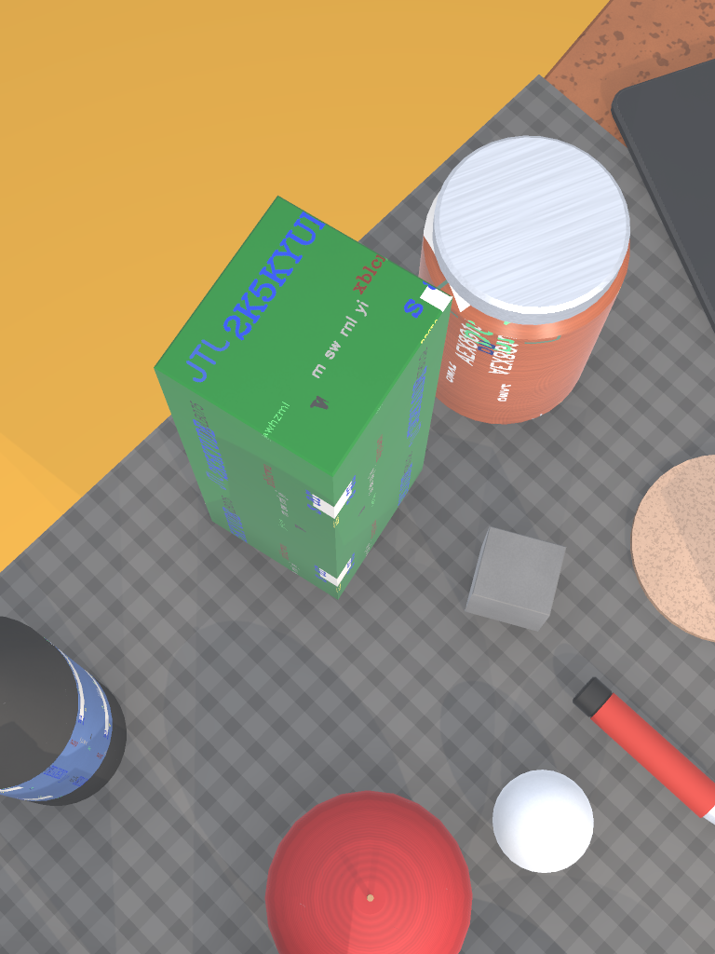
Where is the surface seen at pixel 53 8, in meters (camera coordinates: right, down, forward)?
(-0.355, -0.546, 1.611)

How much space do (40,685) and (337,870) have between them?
0.142 meters

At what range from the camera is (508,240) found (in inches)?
21.43

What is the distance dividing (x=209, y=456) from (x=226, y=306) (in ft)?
0.271

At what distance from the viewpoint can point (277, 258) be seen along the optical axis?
465 millimetres

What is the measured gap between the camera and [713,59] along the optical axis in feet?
2.337

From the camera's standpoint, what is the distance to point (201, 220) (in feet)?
5.040

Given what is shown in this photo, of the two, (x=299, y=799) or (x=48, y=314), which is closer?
(x=299, y=799)

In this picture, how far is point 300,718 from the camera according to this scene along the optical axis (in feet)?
2.045

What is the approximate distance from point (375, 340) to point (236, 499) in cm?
13.6

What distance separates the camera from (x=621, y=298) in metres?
0.682

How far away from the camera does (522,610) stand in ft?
1.975

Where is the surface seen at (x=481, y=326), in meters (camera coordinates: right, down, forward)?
(0.050, -0.060, 0.555)

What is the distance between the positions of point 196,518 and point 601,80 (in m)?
0.311

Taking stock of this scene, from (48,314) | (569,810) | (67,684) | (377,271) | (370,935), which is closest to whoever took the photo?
(377,271)

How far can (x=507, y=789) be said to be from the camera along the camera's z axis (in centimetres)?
58.6

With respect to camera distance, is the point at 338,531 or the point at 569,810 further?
the point at 569,810
